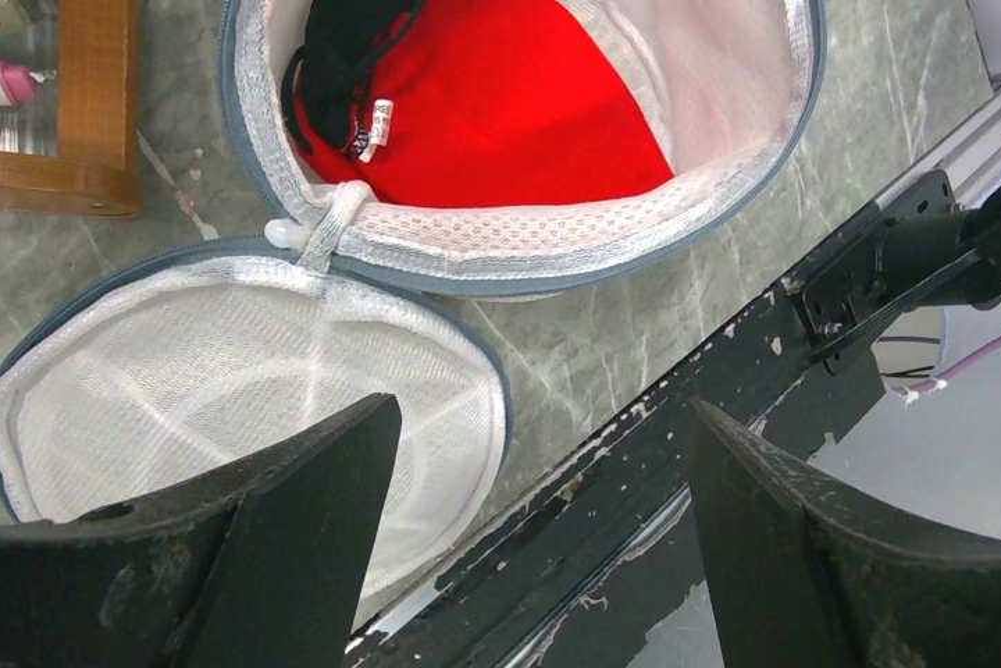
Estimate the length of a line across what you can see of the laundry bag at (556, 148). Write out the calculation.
True span ≈ 16.0 cm
Edges: (235, 148), (793, 148)
Span in pixels = 793 − 235 = 558 px
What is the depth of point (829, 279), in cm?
39.8
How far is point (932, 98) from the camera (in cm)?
47.9
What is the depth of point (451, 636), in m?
0.281
